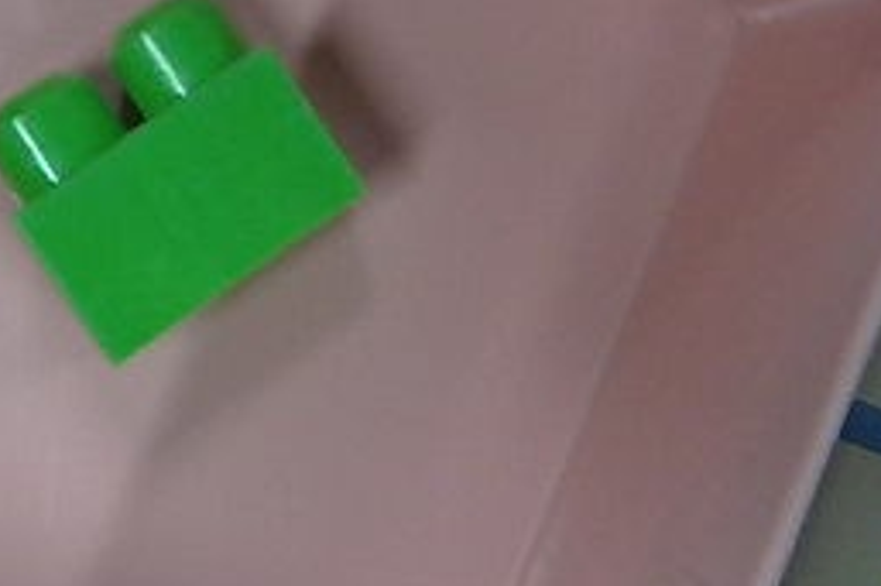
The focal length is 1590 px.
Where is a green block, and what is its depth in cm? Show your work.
Pixel: (149, 217)
Edges: (38, 249), (292, 80)
Size in the image = sqrt((292 - 38)^2 + (249 - 80)^2) = 305 px
Physical size: about 6.2 cm
Depth = focal length * physical size / size in the image = 1590 * 6.2 / 305 = 32.3 cm
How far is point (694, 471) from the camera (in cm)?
30.3
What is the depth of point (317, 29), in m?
0.363
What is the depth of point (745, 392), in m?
0.297
